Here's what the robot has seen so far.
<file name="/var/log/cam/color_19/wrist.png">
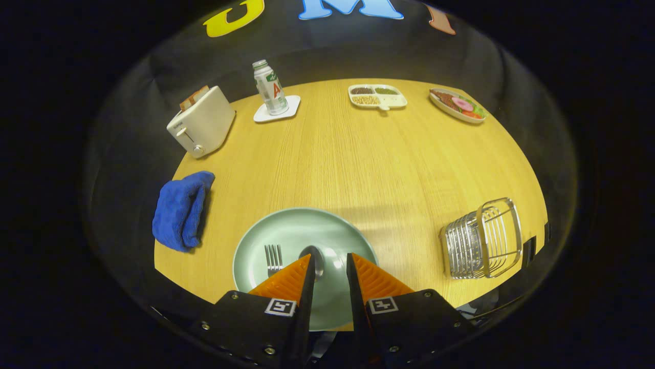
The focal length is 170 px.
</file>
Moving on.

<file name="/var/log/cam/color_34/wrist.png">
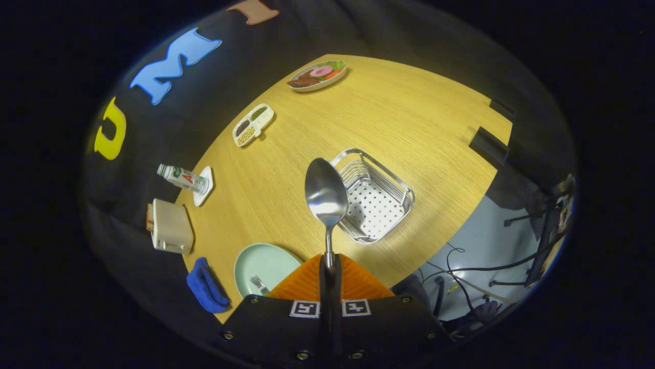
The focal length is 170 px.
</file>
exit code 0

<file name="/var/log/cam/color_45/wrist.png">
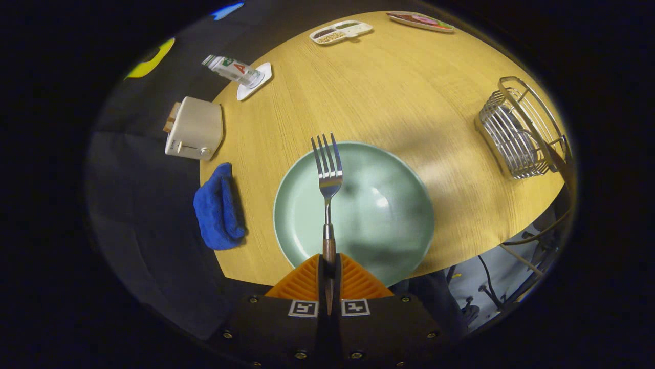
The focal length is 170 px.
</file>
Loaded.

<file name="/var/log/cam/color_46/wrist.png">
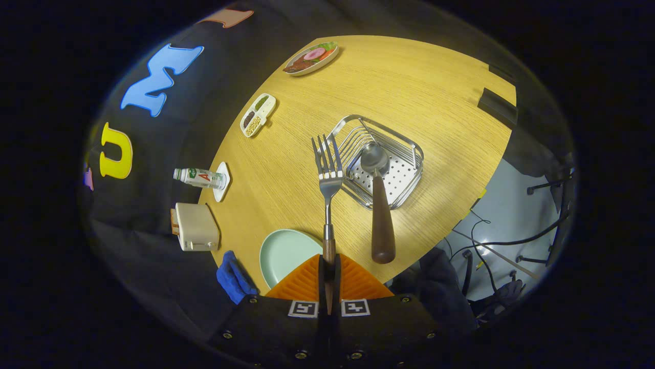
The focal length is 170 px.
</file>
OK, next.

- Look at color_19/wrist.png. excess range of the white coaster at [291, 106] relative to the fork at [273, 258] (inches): 8
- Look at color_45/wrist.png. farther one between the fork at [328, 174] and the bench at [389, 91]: bench
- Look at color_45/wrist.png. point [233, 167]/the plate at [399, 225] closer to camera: plate at [399, 225]
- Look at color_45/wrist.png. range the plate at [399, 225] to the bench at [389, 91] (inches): 8
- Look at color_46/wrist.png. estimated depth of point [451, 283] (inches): 15
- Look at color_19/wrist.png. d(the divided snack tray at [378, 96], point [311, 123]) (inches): 9
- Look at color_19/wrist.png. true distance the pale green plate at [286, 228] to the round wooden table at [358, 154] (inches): 8
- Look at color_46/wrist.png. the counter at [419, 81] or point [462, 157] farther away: counter at [419, 81]
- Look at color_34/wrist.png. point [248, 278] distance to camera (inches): 11
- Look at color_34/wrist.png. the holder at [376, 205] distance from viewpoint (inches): 10
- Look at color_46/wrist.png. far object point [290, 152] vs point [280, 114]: point [280, 114]
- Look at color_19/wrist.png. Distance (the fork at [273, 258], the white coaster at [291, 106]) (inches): 18
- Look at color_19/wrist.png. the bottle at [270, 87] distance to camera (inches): 13
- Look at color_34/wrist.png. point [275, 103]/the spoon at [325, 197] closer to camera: spoon at [325, 197]
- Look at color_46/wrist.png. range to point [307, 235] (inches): 10
